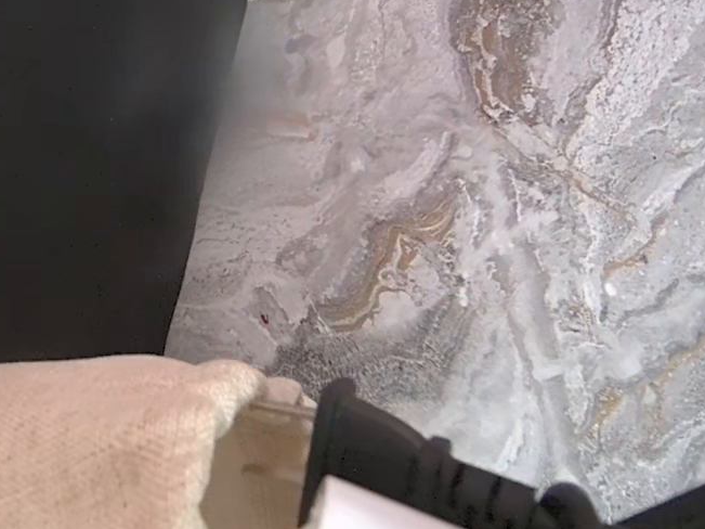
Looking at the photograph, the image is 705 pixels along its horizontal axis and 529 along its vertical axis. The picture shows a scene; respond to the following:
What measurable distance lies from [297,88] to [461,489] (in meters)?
0.236

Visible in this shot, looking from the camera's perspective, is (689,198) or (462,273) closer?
(462,273)

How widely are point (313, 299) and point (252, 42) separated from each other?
0.389ft

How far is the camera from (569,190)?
356 mm

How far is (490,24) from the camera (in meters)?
0.374

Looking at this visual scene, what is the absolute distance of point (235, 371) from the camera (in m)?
0.122

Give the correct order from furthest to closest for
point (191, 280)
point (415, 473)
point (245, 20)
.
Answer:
1. point (245, 20)
2. point (191, 280)
3. point (415, 473)

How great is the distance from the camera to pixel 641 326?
34.4 centimetres

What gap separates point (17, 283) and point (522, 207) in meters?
0.219

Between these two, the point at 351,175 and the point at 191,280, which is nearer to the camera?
the point at 191,280

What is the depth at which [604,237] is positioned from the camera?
353 mm

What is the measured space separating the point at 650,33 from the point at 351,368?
0.719ft

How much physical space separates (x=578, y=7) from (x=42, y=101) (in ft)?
0.858

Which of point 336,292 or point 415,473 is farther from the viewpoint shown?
point 336,292

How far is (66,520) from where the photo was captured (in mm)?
103

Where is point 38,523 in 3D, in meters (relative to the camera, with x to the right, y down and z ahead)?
(-0.048, 0.037, 0.105)

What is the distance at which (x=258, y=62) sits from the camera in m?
0.337

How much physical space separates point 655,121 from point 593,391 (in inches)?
4.99

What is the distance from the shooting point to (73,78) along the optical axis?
0.946ft

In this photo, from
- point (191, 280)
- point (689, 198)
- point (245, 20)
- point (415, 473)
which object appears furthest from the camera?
point (689, 198)

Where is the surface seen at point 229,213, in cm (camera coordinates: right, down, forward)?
(-5.5, -2.1, 31.1)

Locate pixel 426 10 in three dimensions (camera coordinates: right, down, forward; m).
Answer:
(0.031, -0.115, 0.368)

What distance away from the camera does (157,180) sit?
27.9 centimetres
